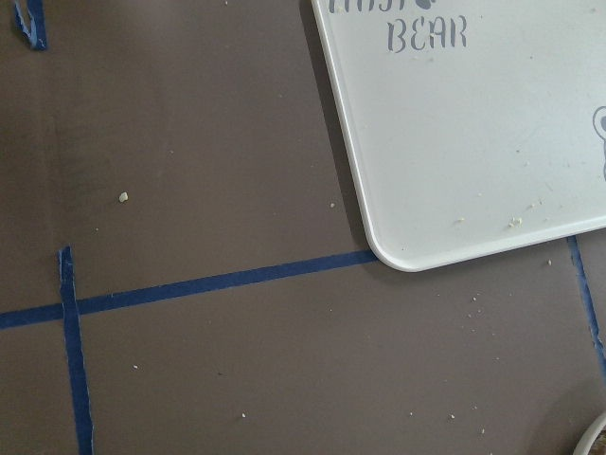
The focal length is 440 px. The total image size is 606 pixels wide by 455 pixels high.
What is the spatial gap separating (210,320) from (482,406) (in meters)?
0.214

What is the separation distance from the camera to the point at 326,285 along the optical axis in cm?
31.7

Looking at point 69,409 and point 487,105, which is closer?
point 69,409

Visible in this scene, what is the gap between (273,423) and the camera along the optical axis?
29.2cm

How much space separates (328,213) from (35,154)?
0.198 m

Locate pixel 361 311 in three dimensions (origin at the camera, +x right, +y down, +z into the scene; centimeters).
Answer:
(4.2, 5.9, 32.1)

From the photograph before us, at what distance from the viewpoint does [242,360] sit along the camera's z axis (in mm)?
294

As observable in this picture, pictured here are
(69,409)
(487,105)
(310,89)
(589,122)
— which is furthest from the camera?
(589,122)

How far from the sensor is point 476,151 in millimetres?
368

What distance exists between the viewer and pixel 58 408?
0.262 m

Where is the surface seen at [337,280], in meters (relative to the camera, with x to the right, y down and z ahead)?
(0.025, 0.036, 0.320)

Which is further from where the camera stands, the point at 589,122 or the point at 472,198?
the point at 589,122

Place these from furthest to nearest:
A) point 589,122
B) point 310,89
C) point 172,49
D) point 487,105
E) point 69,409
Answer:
1. point 589,122
2. point 487,105
3. point 310,89
4. point 172,49
5. point 69,409

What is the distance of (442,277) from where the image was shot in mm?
343

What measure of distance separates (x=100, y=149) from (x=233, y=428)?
203 mm

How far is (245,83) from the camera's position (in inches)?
12.82

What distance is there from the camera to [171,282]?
290 mm

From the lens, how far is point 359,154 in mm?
340

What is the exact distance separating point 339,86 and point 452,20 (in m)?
0.130

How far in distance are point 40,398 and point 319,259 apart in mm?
194

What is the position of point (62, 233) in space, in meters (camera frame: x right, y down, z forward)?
(-0.152, 0.002, 0.278)

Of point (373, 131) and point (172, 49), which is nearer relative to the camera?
point (172, 49)

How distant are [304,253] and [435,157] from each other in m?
0.136
